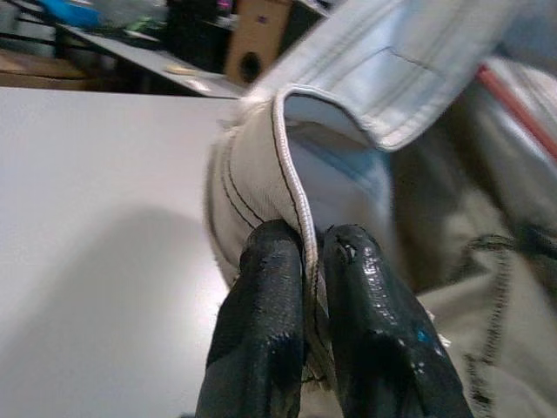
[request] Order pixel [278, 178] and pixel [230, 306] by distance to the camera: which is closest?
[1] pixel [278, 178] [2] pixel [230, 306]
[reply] 2
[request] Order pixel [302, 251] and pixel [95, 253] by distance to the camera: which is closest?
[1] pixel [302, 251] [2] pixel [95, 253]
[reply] 1
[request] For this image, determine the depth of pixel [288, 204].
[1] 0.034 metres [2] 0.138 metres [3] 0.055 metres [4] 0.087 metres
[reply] 4
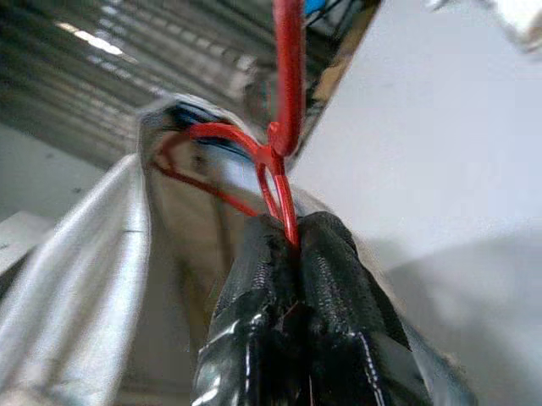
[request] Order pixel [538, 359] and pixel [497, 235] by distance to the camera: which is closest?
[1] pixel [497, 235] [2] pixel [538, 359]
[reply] 2
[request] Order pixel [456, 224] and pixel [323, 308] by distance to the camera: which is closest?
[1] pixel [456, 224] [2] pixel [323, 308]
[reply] 2
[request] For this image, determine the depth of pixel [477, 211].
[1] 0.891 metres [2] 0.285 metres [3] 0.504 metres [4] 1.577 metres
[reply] 2
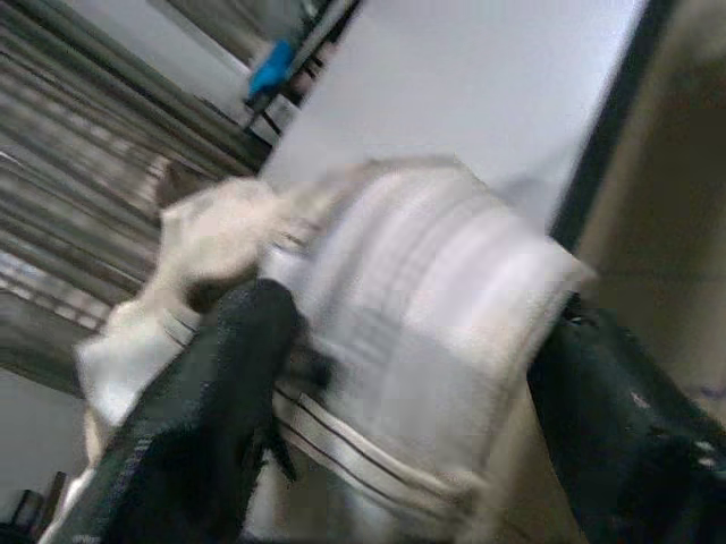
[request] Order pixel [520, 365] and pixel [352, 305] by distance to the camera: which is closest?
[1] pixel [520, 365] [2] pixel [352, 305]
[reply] 1
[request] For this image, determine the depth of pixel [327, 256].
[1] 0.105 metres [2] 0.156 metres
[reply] 1
